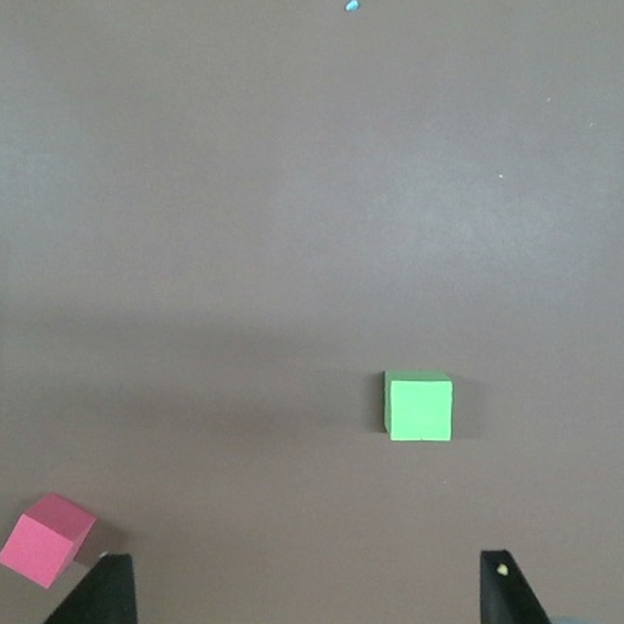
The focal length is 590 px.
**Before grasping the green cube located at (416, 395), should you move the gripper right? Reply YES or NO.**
YES

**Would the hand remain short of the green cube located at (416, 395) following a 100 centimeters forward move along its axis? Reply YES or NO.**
NO

